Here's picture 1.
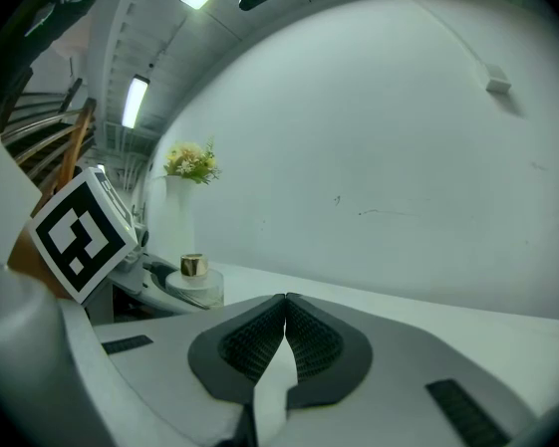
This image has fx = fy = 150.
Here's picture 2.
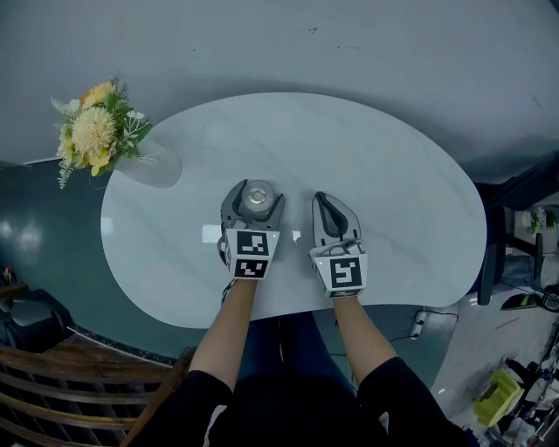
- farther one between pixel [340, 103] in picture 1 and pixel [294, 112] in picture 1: pixel [294, 112] in picture 1
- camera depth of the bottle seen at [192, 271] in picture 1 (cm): 15.9
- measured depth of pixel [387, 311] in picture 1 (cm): 22.3
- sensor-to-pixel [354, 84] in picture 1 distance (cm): 33.1
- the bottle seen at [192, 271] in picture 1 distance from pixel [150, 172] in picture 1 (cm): 325.4
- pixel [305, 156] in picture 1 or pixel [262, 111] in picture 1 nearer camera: pixel [305, 156] in picture 1
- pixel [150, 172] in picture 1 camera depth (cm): 223.0
